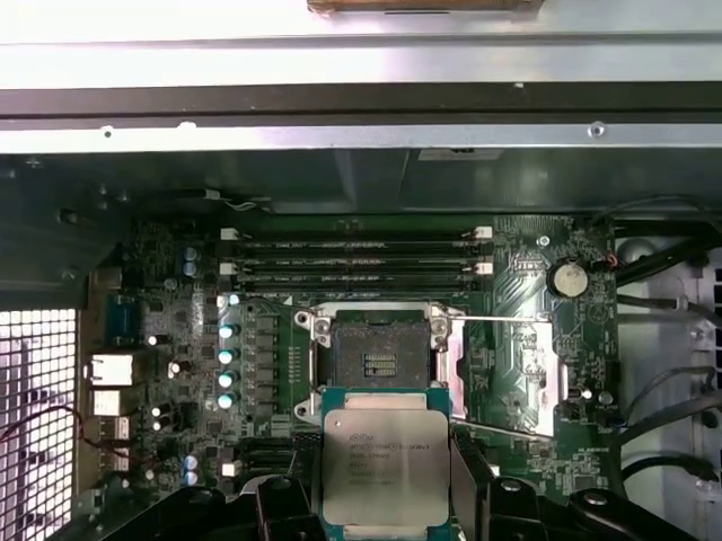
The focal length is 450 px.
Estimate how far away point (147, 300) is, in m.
0.274
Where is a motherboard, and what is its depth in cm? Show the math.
Location: (256, 312)
Edges: (94, 355), (616, 355)
Apparent size = 616 − 94 = 522 px
Actual size ≈ 30.1 cm
Distance from the camera = focal length × actual size / apparent size = 450 × 30.1 / 522 = 25.9 cm
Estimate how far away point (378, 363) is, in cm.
26.6
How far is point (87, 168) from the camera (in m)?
0.183
